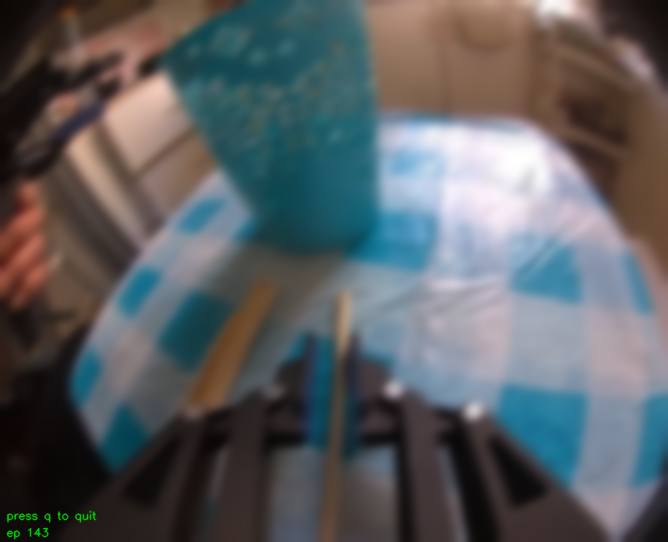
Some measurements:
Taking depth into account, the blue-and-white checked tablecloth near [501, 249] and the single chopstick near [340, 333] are 11.7 centimetres apart.
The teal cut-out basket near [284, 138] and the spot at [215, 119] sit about 3.8 centimetres from each other.
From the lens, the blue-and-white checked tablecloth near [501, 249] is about 14.3 centimetres away.
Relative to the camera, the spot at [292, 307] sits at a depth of 15.5 centimetres.
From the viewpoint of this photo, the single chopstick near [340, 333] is 13.2 centimetres away.
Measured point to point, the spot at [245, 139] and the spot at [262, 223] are 7.2 centimetres apart.
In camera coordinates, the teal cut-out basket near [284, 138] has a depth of 10.8 centimetres.
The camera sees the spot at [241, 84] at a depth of 8.2 centimetres.
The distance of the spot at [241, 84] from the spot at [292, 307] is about 12.6 centimetres.
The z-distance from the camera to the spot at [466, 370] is 10.6 centimetres.
